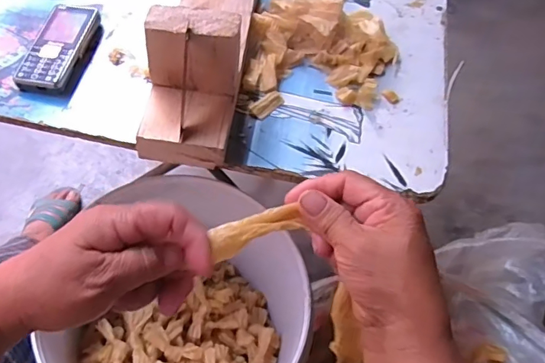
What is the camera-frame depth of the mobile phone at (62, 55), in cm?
53.4
